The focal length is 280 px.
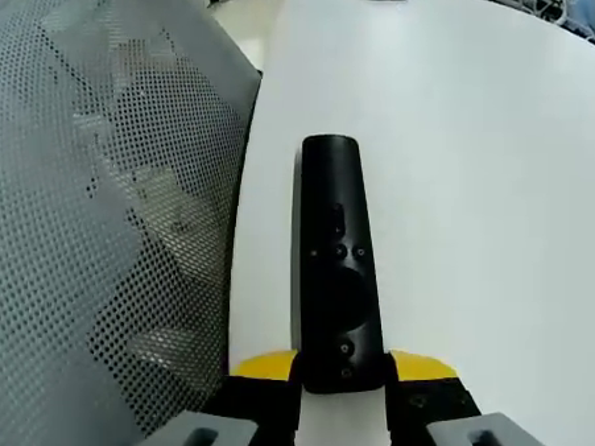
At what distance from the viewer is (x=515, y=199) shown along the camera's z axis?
0.484ft

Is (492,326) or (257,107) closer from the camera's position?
(492,326)

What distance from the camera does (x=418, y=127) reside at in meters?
0.192

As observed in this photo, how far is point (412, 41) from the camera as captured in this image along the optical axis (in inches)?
10.94

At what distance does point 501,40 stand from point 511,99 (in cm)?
22.0

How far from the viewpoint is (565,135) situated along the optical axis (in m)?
0.171

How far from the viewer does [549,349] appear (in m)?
0.096

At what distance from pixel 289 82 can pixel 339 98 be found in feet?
0.194

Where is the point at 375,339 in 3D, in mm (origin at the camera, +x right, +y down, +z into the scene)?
(34, 53, 114)

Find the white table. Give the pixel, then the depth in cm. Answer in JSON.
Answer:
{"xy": [517, 174], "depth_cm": 15.7}

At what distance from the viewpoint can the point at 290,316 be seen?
0.138 meters

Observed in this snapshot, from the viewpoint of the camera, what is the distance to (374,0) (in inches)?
15.38

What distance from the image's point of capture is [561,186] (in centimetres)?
14.5

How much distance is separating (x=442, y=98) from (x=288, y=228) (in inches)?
7.27

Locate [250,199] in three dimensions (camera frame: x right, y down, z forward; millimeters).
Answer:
(-31, -15, 180)

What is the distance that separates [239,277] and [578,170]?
29.3 cm

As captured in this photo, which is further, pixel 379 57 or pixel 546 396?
pixel 379 57
